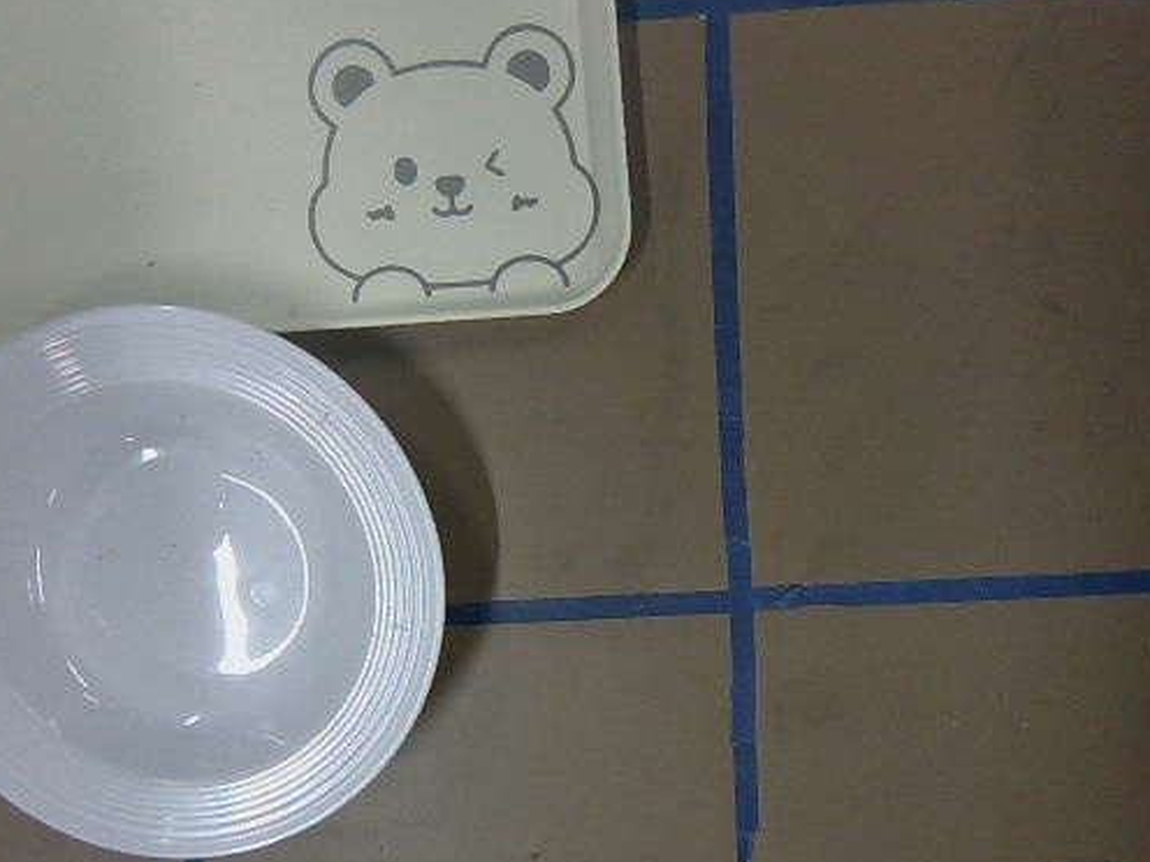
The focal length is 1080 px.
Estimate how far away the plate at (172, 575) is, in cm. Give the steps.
True size ≈ 22.2 cm
Opposite edges: (170, 309), (170, 856)
Apparent size = 856 - 309 = 547 px
Distance = focal length * true size / apparent size = 1080 * 22.2 / 547 = 43.8 cm
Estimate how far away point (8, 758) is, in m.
0.438
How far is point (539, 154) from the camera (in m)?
0.423
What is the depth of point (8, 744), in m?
0.439
